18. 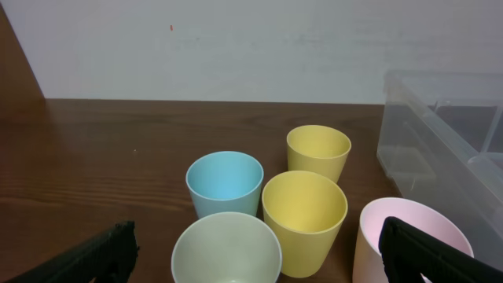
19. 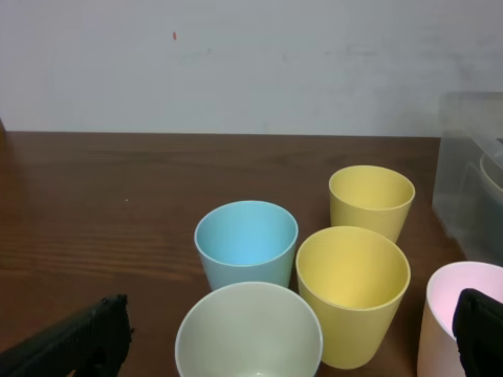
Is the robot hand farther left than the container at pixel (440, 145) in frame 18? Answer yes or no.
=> Yes.
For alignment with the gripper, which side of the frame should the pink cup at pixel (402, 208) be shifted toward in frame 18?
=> Left.
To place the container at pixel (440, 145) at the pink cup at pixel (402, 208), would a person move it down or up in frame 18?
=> Down.
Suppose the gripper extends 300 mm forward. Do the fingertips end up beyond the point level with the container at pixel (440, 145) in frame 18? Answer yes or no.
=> Yes.
